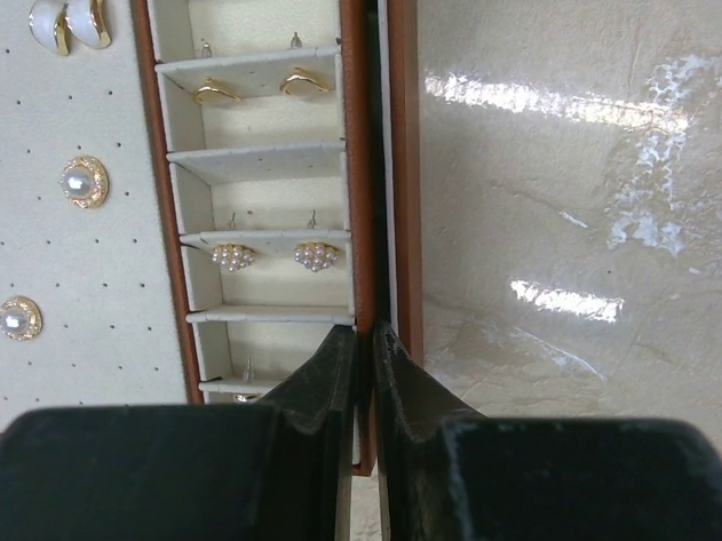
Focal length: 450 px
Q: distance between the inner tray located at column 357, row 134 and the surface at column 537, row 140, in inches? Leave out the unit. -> 3.6
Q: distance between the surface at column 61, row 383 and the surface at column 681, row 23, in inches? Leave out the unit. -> 10.5
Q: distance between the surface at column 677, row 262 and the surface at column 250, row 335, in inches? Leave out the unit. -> 6.9
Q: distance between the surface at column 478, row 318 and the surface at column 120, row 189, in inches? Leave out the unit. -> 6.0
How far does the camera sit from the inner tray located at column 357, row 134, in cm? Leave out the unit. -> 12.7
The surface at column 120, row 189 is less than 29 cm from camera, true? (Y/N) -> Y
